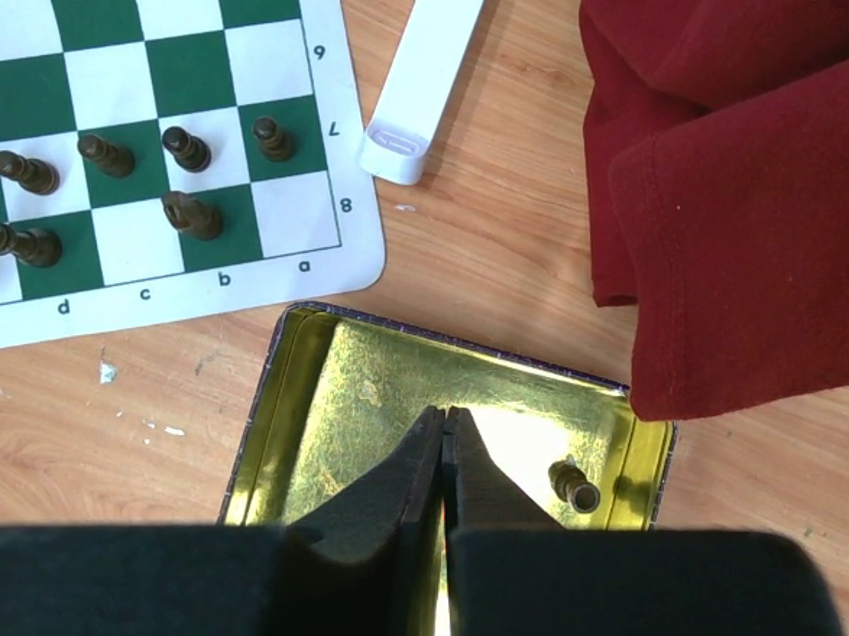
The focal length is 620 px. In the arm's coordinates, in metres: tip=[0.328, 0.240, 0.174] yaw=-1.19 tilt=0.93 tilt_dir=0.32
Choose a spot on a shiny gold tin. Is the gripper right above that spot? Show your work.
Shiny gold tin: pixel (360, 369)
Spot straight below the gripper: (433, 402)
Gap right in the image: about -0.035 m
Gap up in the image: about 0.016 m
Image right, in the arm's axes = (cos(yaw), sin(yaw)) = (cos(-1.19), sin(-1.19)) = (0.372, -0.928)
Image up, in the arm's axes = (-sin(yaw), cos(yaw)) = (0.928, 0.372)
Move = gap right * image right + gap up * image up = -0.035 * (0.372, -0.928) + 0.016 * (0.928, 0.372) = (0.002, 0.038) m
New position = tip + move = (0.328, 0.240) + (0.002, 0.038) = (0.330, 0.278) m
Distance to move = sqrt(0.002^2 + 0.038^2) = 0.038 m
Lined up (within 0.02 m)? 0.038 >= 0.02, so no
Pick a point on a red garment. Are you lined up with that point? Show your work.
Red garment: pixel (836, 143)
Spot straight below the gripper: (433, 402)
Gap right in the image: about 0.068 m
Gap up in the image: about 0.052 m
Image right, in the arm's axes = (cos(yaw), sin(yaw)) = (cos(-1.19), sin(-1.19)) = (0.372, -0.928)
Image up, in the arm's axes = (-sin(yaw), cos(yaw)) = (0.928, 0.372)
Move = gap right * image right + gap up * image up = 0.068 * (0.372, -0.928) + 0.052 * (0.928, 0.372) = (0.074, -0.044) m
New position = tip + move = (0.328, 0.240) + (0.074, -0.044) = (0.402, 0.196) m
Distance to move = sqrt(0.074^2 + (-0.044)^2) = 0.086 m
Lined up (within 0.02 m)? 0.086 >= 0.02, so no
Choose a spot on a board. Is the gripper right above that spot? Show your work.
Board: pixel (15, 75)
Spot straight below the gripper: (433, 402)
Gap right in the image: about -0.194 m
Gap up in the image: about 0.151 m
Image right, in the arm's axes = (cos(yaw), sin(yaw)) = (cos(-1.19), sin(-1.19)) = (0.372, -0.928)
Image up, in the arm's axes = (-sin(yaw), cos(yaw)) = (0.928, 0.372)
Move = gap right * image right + gap up * image up = -0.194 * (0.372, -0.928) + 0.151 * (0.928, 0.372) = (0.068, 0.236) m
New position = tip + move = (0.328, 0.240) + (0.068, 0.236) = (0.396, 0.476) m
Distance to move = sqrt(0.068^2 + 0.236^2) = 0.246 m
Lined up (within 0.02 m)? 0.246 >= 0.02, so no
